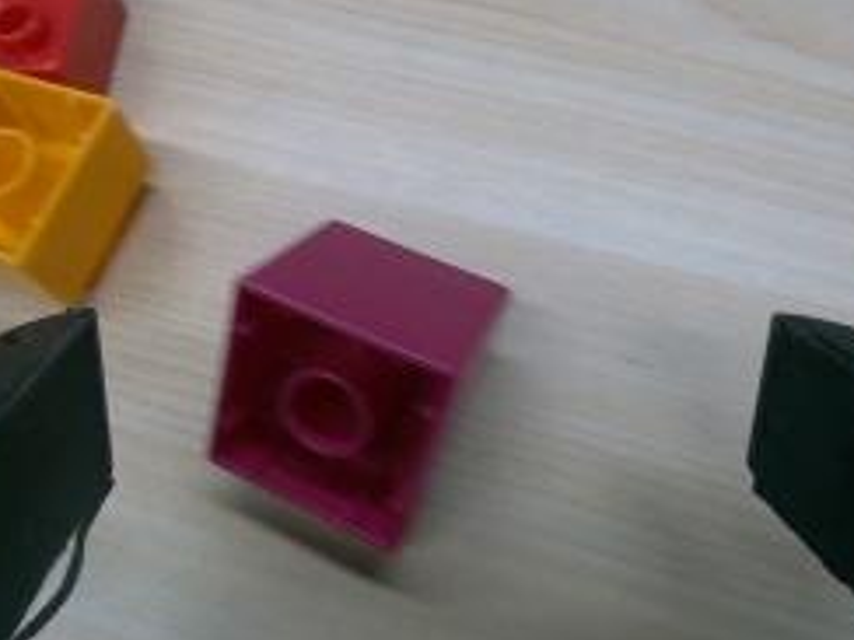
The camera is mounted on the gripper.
1. I want to know how far the magenta block located at (362, 320) is from the camera. (in m) Round it.
0.10 m.
2. Find the true width of the magenta block located at (362, 320). (in m) Round it.
0.03 m.
